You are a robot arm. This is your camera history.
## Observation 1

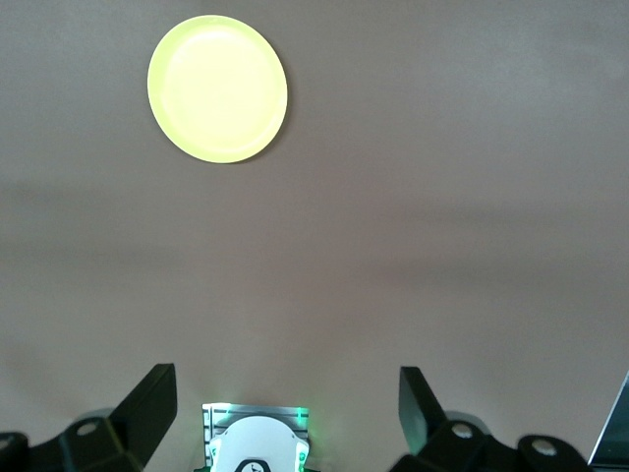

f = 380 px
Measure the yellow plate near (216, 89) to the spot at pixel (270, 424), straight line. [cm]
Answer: 56.9
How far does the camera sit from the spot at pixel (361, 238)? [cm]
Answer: 59.2
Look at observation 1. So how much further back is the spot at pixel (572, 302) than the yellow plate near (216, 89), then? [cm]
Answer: 11.4
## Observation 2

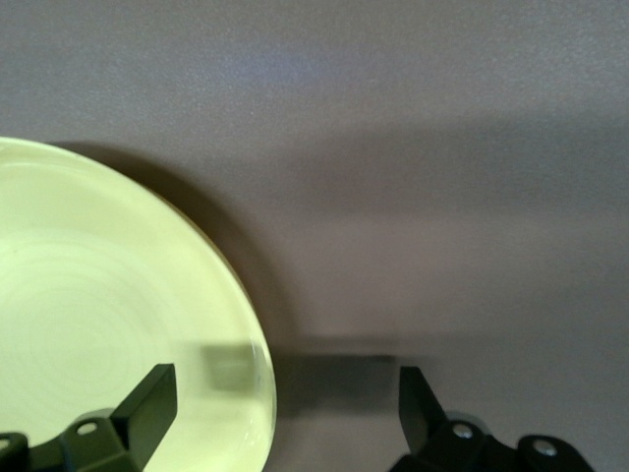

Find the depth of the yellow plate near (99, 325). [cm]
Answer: 15.6
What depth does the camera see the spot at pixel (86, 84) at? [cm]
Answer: 13.2
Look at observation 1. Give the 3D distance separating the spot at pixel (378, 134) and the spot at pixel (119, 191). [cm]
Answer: 39.0
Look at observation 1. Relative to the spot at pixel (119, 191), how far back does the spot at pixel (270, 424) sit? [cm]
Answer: 12.1
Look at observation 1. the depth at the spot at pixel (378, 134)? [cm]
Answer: 54.2
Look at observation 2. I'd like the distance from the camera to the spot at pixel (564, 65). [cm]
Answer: 11.6
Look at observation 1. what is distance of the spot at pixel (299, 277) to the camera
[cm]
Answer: 61.3
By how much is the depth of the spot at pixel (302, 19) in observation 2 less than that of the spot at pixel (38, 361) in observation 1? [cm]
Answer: 54.0
